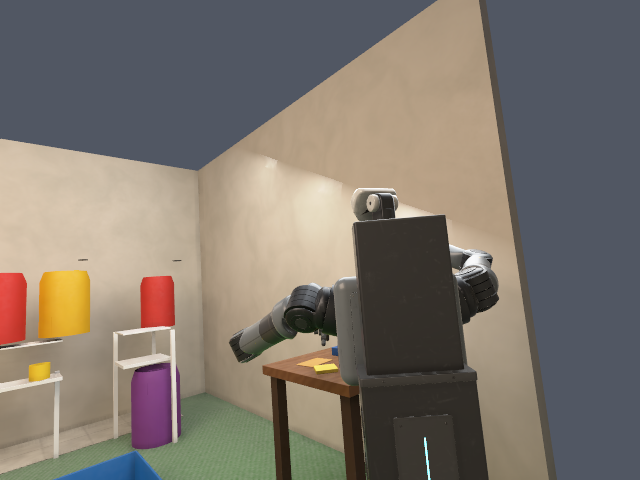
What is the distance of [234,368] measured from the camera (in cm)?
338.6

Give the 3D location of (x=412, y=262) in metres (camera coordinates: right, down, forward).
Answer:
(0.179, 0.044, 0.661)

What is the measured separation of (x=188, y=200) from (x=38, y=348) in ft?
6.53

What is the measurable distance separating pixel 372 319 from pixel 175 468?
233.3cm

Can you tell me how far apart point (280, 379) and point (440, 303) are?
111.1cm

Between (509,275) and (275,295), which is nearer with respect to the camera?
(509,275)

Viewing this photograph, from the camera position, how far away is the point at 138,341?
137.43 inches

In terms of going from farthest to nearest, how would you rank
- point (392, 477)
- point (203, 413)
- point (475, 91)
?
point (203, 413) → point (475, 91) → point (392, 477)

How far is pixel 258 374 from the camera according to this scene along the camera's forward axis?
120.48 inches

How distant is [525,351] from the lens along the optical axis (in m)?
1.49

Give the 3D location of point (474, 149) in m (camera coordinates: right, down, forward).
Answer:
(0.759, -0.444, 1.674)

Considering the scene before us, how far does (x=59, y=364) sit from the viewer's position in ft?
10.00

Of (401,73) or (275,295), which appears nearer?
(401,73)

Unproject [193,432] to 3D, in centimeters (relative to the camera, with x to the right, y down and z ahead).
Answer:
(-103.5, 157.5, 278.8)

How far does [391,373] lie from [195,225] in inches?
150.09

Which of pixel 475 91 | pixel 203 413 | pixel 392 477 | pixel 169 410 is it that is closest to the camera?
pixel 392 477

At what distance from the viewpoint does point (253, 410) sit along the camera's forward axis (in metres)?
3.11

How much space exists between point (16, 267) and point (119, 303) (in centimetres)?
87.2

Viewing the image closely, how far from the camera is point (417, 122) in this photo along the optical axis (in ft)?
6.28

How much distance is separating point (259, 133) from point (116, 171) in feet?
5.43

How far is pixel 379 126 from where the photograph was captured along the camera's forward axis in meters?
2.11

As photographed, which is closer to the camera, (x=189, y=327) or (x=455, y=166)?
(x=455, y=166)

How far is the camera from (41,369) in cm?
240.6
